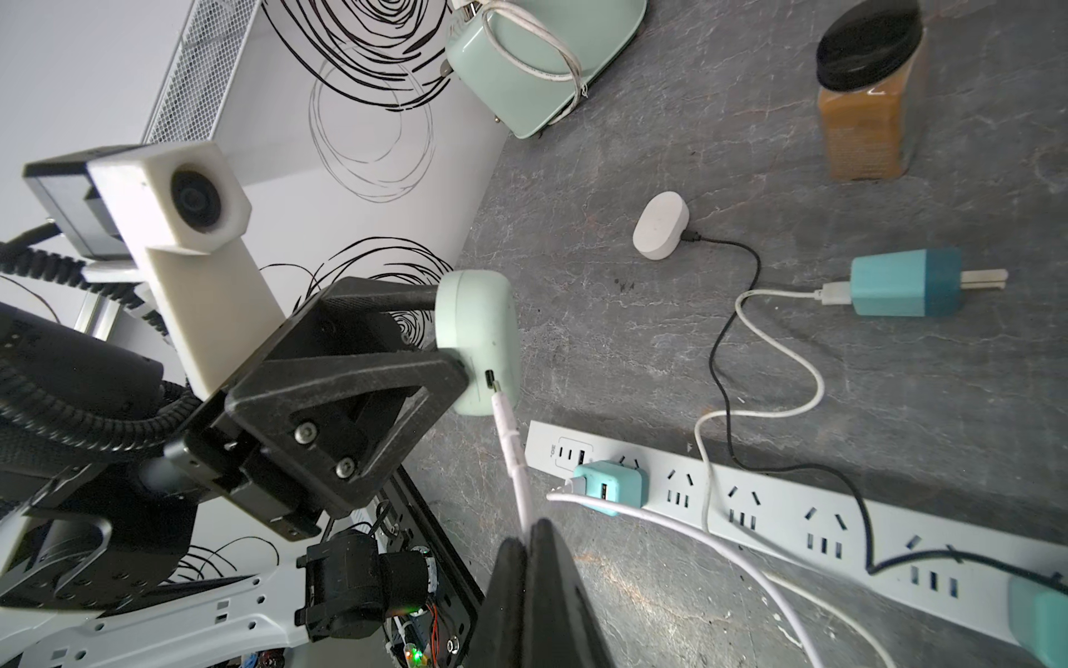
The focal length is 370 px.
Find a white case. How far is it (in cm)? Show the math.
Location: (658, 226)
Endpoints: (641, 215), (680, 234)
Size in pixels = sqrt((680 - 641)^2 + (234 - 215)^2) = 43 px
True size: about 4.5 cm
Distance = focal length * true size / size in pixels = 370 * 4.5 / 43 = 38.7 cm
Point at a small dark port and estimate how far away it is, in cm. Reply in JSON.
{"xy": [490, 379], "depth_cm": 14.8}
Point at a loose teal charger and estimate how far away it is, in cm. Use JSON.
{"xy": [901, 283], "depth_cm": 20.8}
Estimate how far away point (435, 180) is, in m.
0.724
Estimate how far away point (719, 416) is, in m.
0.291
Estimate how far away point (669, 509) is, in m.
0.279
